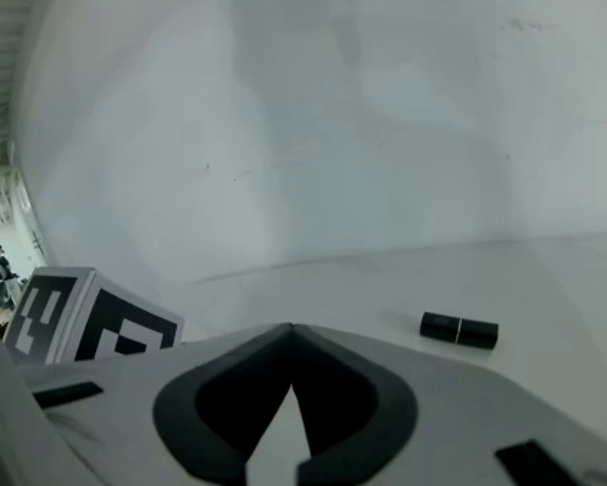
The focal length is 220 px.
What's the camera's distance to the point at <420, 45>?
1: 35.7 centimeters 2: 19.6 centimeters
2

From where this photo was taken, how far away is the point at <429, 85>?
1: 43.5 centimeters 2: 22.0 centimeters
2

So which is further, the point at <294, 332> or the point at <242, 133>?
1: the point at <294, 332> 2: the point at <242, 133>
2

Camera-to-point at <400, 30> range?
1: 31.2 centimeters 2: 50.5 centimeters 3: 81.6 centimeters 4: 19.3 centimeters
4

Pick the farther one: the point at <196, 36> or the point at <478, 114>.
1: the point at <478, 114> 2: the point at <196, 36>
2

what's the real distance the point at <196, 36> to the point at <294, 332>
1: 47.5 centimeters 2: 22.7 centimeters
1

